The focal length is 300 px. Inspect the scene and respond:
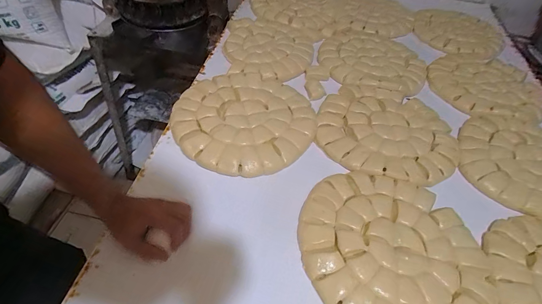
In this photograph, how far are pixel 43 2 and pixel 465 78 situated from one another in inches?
54.85

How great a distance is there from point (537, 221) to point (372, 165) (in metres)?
0.326

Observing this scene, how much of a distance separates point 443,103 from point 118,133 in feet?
4.087

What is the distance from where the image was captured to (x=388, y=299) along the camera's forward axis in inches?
17.54

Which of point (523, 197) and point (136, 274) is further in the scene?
point (523, 197)

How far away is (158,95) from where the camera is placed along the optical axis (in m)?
1.355

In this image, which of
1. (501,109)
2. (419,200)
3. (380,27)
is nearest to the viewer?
(419,200)

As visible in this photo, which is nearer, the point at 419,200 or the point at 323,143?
the point at 419,200

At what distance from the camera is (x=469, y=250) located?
0.513m

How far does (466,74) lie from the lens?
33.49 inches

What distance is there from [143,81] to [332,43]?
980 millimetres

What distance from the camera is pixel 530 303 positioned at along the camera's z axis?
18.15 inches

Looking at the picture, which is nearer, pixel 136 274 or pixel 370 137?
pixel 136 274

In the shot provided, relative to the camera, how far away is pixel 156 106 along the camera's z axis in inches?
52.56

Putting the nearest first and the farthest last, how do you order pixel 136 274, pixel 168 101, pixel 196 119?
pixel 136 274 → pixel 196 119 → pixel 168 101

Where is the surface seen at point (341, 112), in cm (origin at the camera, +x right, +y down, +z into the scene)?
(16.7, -9.4, 70.4)

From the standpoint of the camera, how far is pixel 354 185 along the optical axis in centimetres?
57.6

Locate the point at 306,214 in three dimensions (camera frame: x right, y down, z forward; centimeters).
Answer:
(6.5, 11.3, 53.2)

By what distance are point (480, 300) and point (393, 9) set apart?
3.223ft

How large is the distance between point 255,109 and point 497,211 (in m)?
0.537

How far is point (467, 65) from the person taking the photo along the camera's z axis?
88.4cm

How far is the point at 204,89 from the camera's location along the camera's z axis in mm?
721

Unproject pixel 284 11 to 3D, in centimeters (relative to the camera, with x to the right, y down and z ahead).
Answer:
(4.5, -48.0, 100.9)
